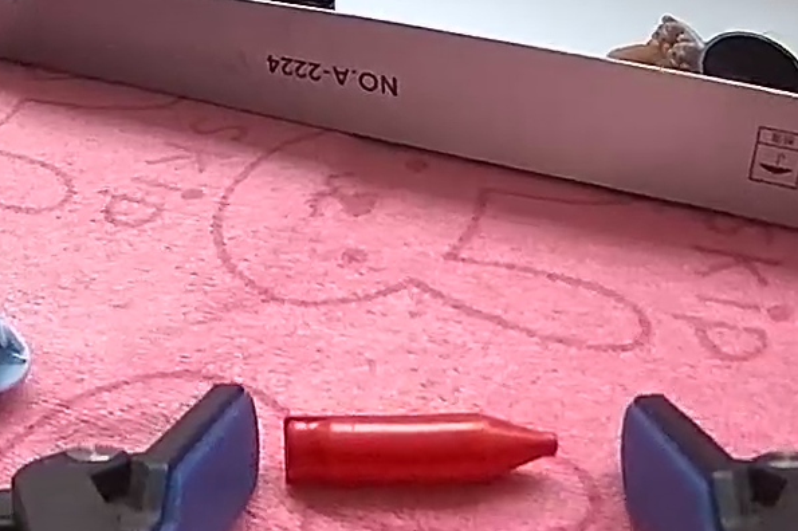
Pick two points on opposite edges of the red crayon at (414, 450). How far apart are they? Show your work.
True size ≈ 4.6 cm
Endpoints: (285, 453), (557, 448)
Size in the image = √((557 - 285)² + (453 - 448)²) = 272 px
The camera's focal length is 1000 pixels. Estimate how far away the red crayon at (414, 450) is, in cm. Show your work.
Depth = focal length · true size / size in the image = 1000 · 4.6 / 272 = 16.9 cm
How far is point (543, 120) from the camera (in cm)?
24.6
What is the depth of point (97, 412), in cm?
17.7
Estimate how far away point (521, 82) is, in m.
0.243
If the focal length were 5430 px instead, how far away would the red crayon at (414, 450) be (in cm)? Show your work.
Depth = focal length · true size / size in the image = 5430 · 4.6 / 272 = 91.8 cm
